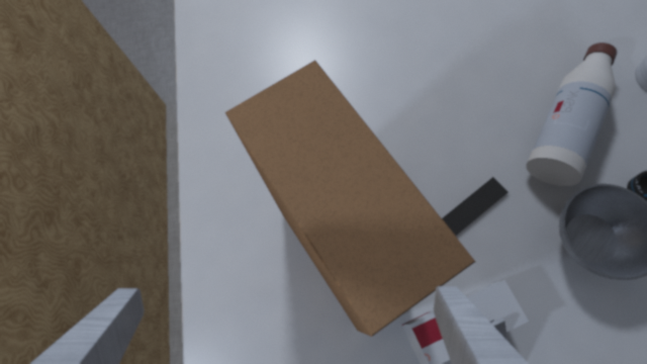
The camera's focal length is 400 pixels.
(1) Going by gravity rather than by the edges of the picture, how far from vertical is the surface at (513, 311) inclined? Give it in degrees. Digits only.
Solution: 90
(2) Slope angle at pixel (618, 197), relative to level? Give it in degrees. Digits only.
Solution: 69
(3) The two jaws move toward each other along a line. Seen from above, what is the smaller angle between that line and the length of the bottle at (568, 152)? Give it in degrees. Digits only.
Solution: 60
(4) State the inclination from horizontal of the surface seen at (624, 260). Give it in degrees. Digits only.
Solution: 53
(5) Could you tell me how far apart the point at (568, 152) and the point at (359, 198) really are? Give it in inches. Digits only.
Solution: 12
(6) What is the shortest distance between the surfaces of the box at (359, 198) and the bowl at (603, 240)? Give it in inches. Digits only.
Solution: 6
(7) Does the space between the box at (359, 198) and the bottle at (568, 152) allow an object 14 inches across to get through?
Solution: No
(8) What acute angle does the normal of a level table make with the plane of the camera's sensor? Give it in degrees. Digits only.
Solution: 70
